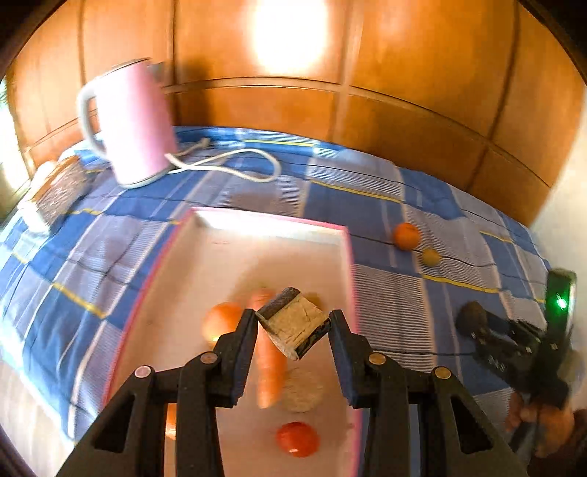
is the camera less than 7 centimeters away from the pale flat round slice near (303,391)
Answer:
No.
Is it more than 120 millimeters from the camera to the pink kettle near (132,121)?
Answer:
Yes.
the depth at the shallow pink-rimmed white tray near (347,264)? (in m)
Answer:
Roughly 0.223 meters.
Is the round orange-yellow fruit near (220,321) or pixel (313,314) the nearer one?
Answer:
Pixel (313,314).
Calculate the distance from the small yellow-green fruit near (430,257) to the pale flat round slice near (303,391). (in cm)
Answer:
Roughly 23.9 centimeters.
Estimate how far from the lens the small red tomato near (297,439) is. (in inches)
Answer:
Roughly 4.5 inches.
